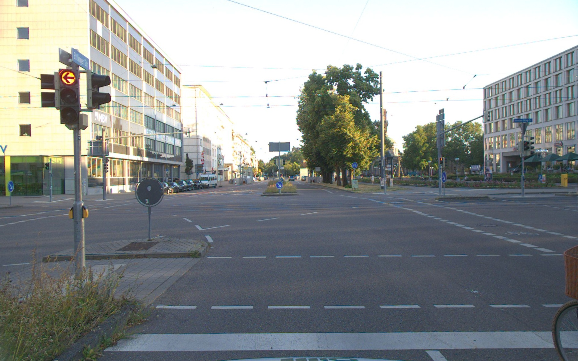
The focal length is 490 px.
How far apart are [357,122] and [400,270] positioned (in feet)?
199

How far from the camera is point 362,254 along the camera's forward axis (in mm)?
10050

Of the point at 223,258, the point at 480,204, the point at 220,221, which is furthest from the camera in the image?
the point at 480,204

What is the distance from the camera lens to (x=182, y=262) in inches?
361

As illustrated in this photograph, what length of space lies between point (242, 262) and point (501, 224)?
993 centimetres

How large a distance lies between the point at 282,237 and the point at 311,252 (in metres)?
2.72

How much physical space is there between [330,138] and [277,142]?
14.8 metres

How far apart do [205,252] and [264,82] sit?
41.0ft

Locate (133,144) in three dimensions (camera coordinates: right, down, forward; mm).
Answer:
(-22505, -4407, 68316)

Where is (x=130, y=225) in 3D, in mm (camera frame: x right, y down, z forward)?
(-5640, 1580, 16775)

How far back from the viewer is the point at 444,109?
142 ft

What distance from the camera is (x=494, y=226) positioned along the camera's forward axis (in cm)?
1529

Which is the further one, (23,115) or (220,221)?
(23,115)

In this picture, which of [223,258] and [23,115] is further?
[23,115]

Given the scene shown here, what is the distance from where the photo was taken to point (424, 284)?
730 cm

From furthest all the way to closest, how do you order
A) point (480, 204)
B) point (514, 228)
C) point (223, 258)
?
point (480, 204) → point (514, 228) → point (223, 258)

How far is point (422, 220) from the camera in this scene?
16866mm

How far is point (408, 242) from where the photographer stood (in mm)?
12039

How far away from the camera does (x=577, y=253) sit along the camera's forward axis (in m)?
3.45

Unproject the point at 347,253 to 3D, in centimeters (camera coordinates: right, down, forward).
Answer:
(114, 153, 1031)

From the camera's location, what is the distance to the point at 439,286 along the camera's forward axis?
7.13m

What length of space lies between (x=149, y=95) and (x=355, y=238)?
70.1 metres

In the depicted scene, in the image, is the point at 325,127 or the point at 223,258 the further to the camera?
the point at 325,127
